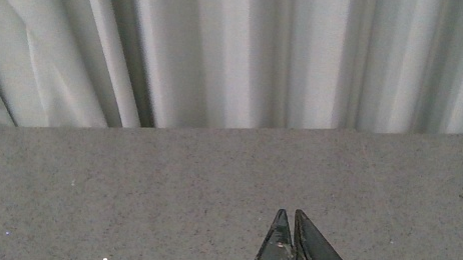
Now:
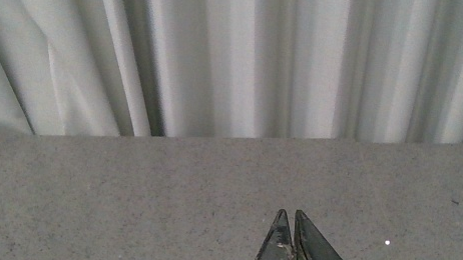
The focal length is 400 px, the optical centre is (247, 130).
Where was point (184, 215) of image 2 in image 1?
[175, 214]
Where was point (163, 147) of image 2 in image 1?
[153, 139]
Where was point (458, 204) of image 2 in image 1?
out of view
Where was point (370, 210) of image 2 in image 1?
[373, 207]
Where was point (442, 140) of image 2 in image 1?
[448, 130]
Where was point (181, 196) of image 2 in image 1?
[172, 193]
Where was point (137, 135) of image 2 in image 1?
[126, 126]
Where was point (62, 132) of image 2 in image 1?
[46, 123]
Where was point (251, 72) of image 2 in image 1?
[245, 59]
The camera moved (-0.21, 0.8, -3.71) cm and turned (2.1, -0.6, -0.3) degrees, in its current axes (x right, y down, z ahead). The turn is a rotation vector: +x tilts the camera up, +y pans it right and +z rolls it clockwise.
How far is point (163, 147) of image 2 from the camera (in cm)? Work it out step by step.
In image 1: (153, 139)
Lens distortion: small
Without the rotation = (153, 139) rotated by (-2.1, 0.6, 0.3) degrees = (157, 153)
Shift in x = 157 - 163 = -6 px, too small to triangulate
Estimated depth: about 65.7 cm
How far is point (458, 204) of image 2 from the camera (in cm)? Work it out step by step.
In image 1: out of view, so can't triangulate
Estimated depth: about 53.3 cm
